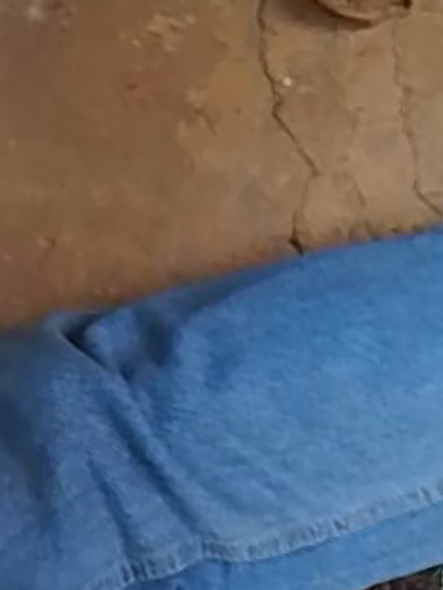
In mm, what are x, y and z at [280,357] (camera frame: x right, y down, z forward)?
(30, 33, 515)

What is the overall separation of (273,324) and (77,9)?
39.9 cm

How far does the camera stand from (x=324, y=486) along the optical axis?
1.642ft

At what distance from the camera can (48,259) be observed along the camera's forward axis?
0.66m

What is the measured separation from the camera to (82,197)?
2.248 feet

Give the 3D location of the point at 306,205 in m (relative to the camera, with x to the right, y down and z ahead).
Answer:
(0.057, -0.060, 0.691)

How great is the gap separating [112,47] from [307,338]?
0.35 meters

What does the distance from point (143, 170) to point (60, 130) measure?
0.253ft

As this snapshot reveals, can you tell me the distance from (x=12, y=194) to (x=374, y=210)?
251 millimetres

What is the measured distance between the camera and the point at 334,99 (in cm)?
75.4

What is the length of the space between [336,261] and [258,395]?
0.11 meters

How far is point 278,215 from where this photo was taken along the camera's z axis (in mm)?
682

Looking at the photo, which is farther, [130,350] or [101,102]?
[101,102]

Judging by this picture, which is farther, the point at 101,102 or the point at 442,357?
the point at 101,102

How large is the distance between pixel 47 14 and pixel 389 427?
47.4cm

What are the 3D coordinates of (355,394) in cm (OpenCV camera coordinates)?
(6.8, 5.2, 51.1)

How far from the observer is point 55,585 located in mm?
420

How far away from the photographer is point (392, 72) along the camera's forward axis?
771mm

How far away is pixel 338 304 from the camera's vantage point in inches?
21.24

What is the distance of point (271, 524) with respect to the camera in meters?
0.48
